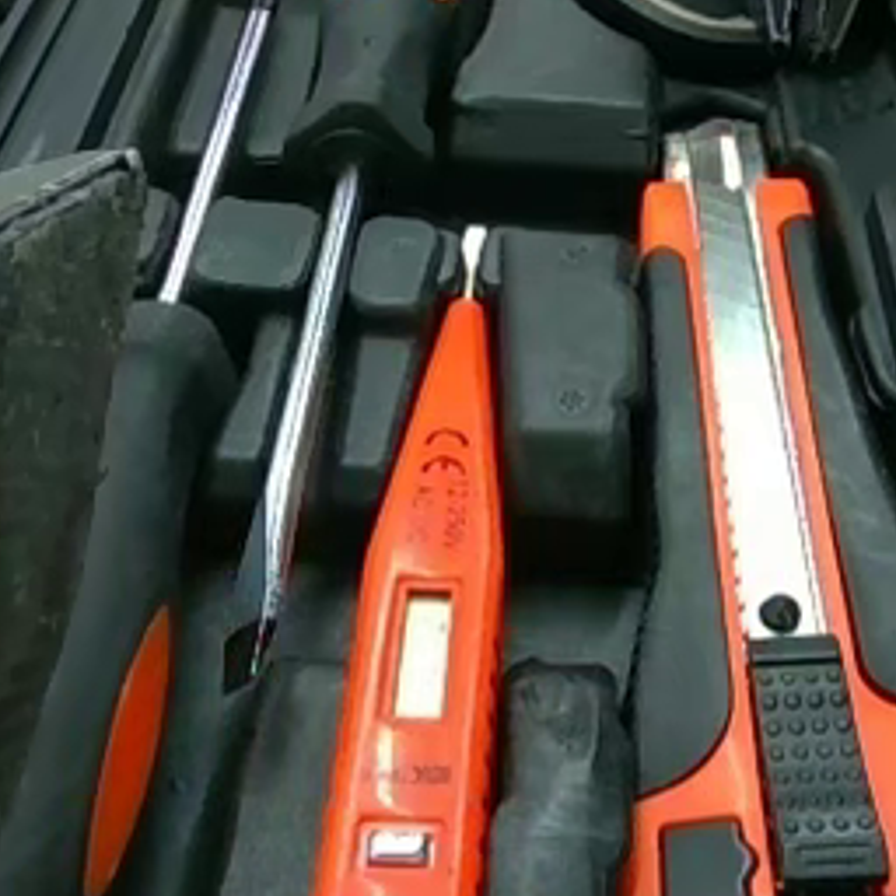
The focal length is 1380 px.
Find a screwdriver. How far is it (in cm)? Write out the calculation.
Position in the image: (407, 799)
Endpoints: (357, 616), (503, 627)
Size in the image = sqrt((503 - 357)^2 + (627 - 616)^2) = 146 px
True size ≈ 1.7 cm
Depth = focal length * true size / size in the image = 1380 * 1.7 / 146 = 16.1 cm
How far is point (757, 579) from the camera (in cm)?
16.9
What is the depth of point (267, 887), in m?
0.15
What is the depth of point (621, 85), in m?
0.24
